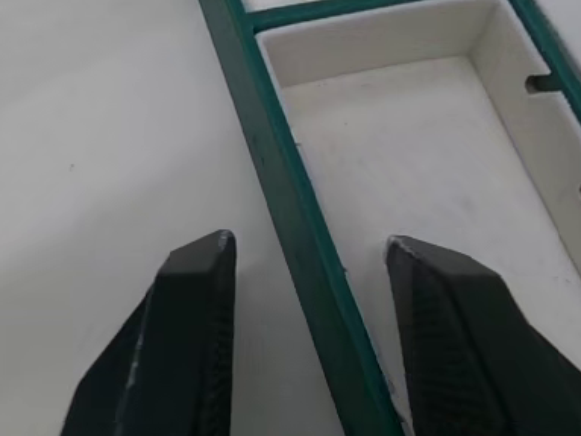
ok so pixel (516,334) and pixel (419,114), which one is further away from the camera in this shot
=> Pixel (419,114).
ok so pixel (408,69) and pixel (261,69), which one is further away from the camera in this shot
=> Pixel (408,69).
What is the distance between the camera and the tray at (417,126), in mm?
=> 119 millimeters.
